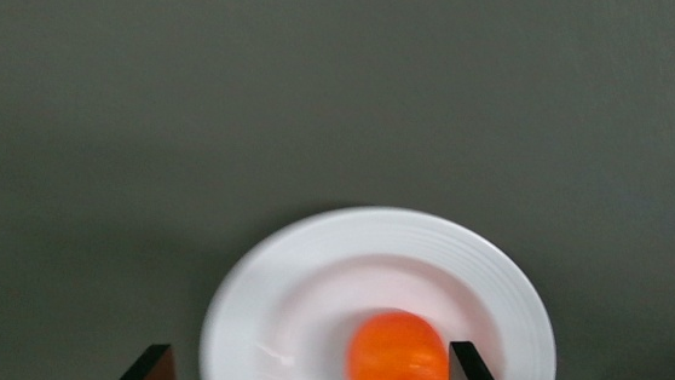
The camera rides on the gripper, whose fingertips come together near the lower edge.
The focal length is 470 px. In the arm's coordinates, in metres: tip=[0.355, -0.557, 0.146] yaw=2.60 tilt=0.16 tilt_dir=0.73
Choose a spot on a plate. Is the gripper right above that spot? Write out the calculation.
Plate: pixel (289, 305)
Going straight down, the gripper lands at: (336, 243)
Offset right in the image ≈ -0.033 m
Offset up in the image ≈ -0.044 m
Image right, in the arm's axes = (cos(yaw), sin(yaw)) = (cos(2.60), sin(2.60)) = (-0.857, 0.516)
Image up, in the arm's axes = (-sin(yaw), cos(yaw)) = (-0.516, -0.857)
Move = offset right × image right + offset up × image up = -0.033 × (-0.857, 0.516) + (-0.044) × (-0.516, -0.857) = (0.051, 0.021) m
Target = tip + move = (0.355, -0.557) + (0.051, 0.021) = (0.406, -0.536) m
Length of the move = √(0.051² + 0.021²) = 0.055 m
Lined up (within 0.02 m)? 0.055 ≥ 0.02, so no
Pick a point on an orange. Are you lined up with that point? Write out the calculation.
Orange: pixel (397, 355)
Going straight down, the gripper lands at: (336, 243)
Offset right in the image ≈ 0.036 m
Offset up in the image ≈ -0.058 m
Image right, in the arm's axes = (cos(yaw), sin(yaw)) = (cos(2.60), sin(2.60)) = (-0.857, 0.516)
Image up, in the arm's axes = (-sin(yaw), cos(yaw)) = (-0.516, -0.857)
Move = offset right × image right + offset up × image up = 0.036 × (-0.857, 0.516) + (-0.058) × (-0.516, -0.857) = (-0.001, 0.068) m
Target = tip + move = (0.355, -0.557) + (-0.001, 0.068) = (0.354, -0.489) m
Length of the move = √((-0.001)² + 0.068²) = 0.068 m
Lined up (within 0.02 m)? 0.068 ≥ 0.02, so no
